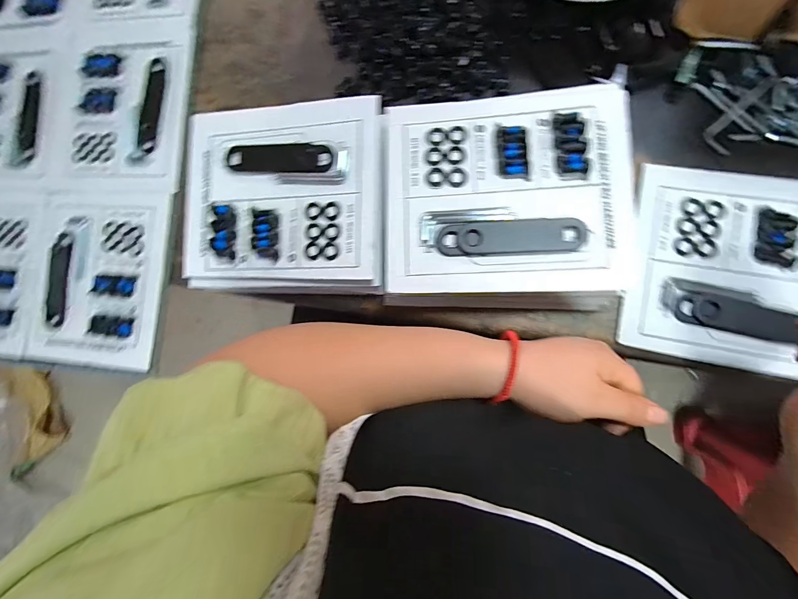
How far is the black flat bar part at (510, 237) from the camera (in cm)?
32.0
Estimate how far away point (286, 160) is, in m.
0.37
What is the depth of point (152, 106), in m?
0.46
